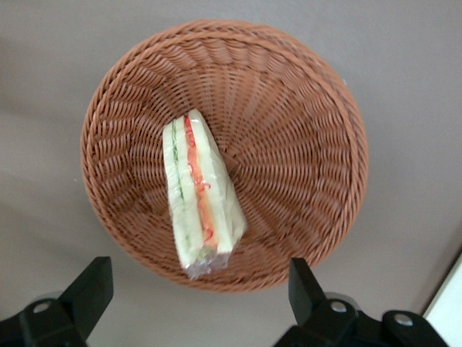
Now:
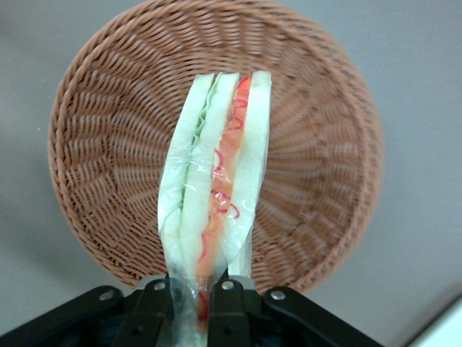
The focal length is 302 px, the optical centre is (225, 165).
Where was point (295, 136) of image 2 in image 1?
[284, 120]
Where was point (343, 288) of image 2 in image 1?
[372, 237]
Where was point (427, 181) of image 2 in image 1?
[416, 121]
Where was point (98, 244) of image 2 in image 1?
[150, 259]
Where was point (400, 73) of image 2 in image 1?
[359, 35]
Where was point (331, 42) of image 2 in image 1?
[284, 36]
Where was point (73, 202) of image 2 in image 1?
[120, 231]
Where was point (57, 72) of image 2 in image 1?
[75, 130]
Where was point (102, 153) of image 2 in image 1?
[130, 183]
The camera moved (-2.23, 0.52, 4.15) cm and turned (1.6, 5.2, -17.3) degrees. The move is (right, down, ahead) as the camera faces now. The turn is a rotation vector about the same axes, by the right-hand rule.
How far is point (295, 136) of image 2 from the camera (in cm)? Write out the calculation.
Same point in image 1: (284, 120)
Lens distortion: small
Corrected for the turn = (284, 120) rotated by (-1.6, -5.2, 17.3) degrees = (265, 144)
Shift in x = 265 - 295 = -30 px
Pixels from centre = 265 - 225 = 40 px
Depth = (focal length * move right - pixels from centre * move ahead) / shift = (302 * (-2.23) - 40 * 4.15) / (-30) = (-673.46 - 166) / (-30) = -839.46 / (-30) = 28.0 cm
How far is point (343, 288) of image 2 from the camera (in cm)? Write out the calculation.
Same point in image 1: (372, 237)
Lens distortion: small
Corrected for the turn = (372, 237) rotated by (-1.6, -5.2, 17.3) degrees = (313, 279)
Shift in x = 313 - 343 = -30 px
Pixels from centre = 313 - 225 = 88 px
Depth = (focal length * move right - pixels from centre * move ahead) / shift = (302 * (-2.23) - 88 * 4.15) / (-30) = (-673.46 - 365.2) / (-30) = -1038.66 / (-30) = 34.6 cm
